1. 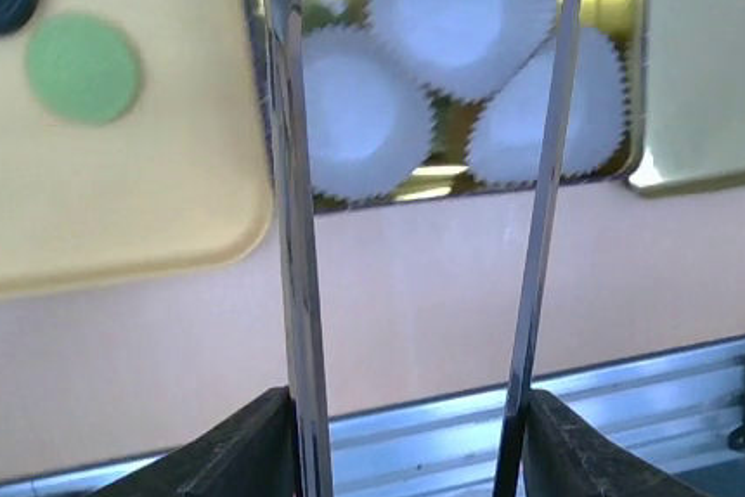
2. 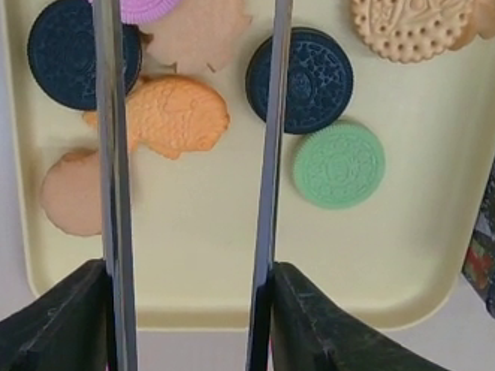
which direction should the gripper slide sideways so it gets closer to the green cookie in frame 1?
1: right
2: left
2
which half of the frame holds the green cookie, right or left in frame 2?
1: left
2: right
2
